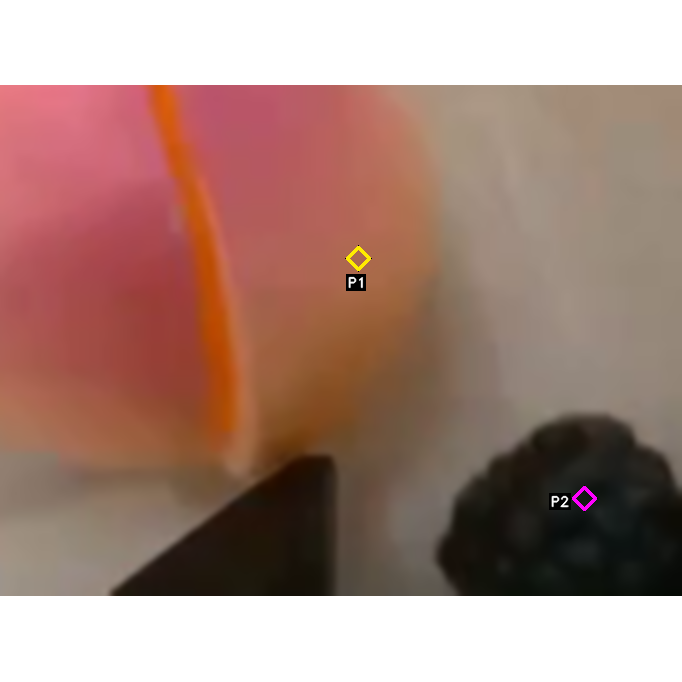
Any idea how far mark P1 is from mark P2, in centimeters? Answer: Around 2.9 cm
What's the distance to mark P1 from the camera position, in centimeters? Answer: Around 9.6 cm
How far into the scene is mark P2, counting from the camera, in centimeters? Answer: Around 9.7 cm
